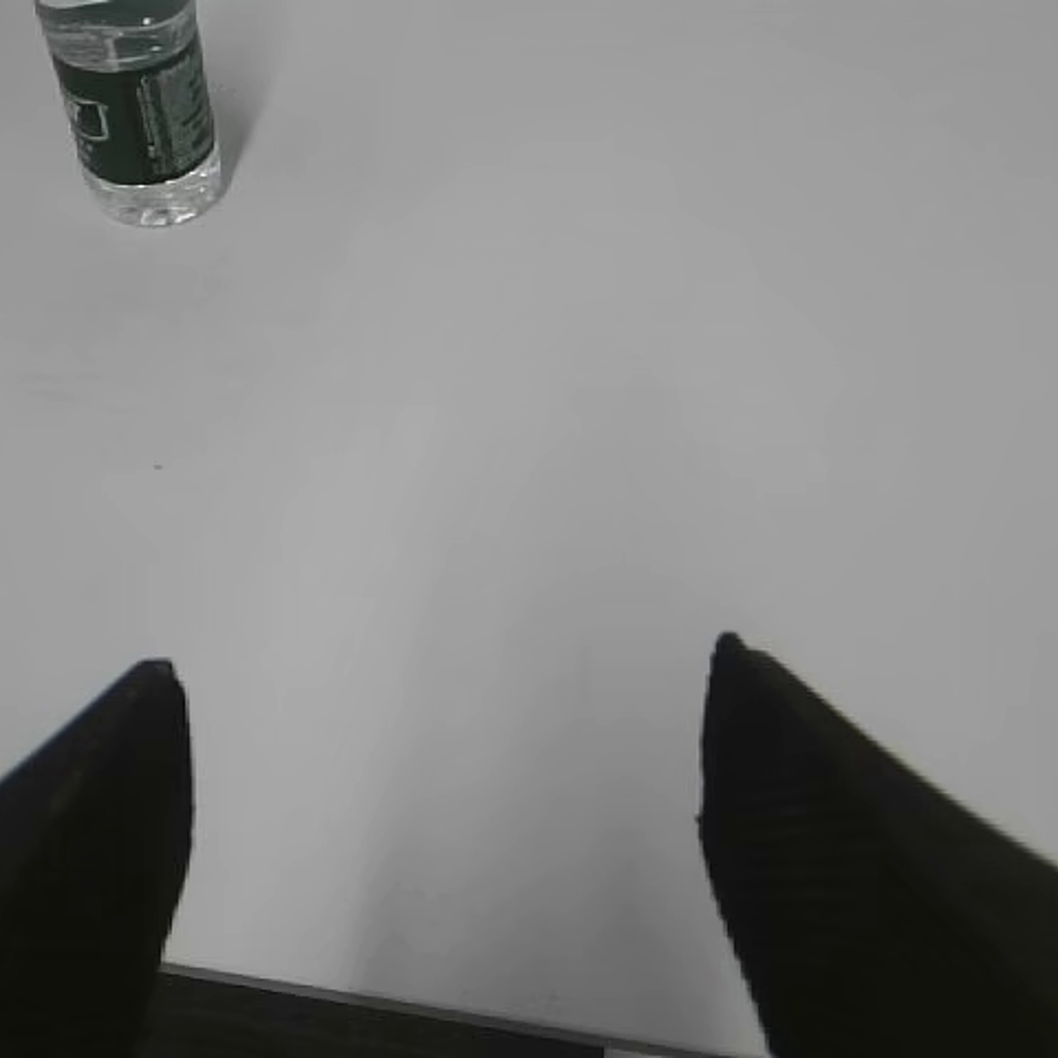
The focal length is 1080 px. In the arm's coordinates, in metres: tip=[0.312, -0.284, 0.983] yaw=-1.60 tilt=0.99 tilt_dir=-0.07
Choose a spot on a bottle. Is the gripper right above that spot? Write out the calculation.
Bottle: at (135, 115)
Spot straight below the gripper: (388, 998)
Gap right in the picture ≈ -0.103 m
Gap up in the picture ≈ 0.299 m
Picture right, in the arm's axes = (cos(yaw), sin(yaw)) = (cos(-1.60), sin(-1.60)) = (-0.029, -1.000)
Picture up, in the arm's axes = (-sin(yaw), cos(yaw)) = (1.000, -0.029)
Move = gap right × picture right + gap up × picture up = -0.103 × (-0.029, -1.000) + 0.299 × (1.000, -0.029) = (0.302, 0.094) m
Goal = tip + move = (0.312, -0.284) + (0.302, 0.094) = (0.614, -0.190) m
Distance to move = √(0.302² + 0.094²) = 0.316 m
Lined up (within 0.02 m)? 0.316 ≥ 0.02, so no
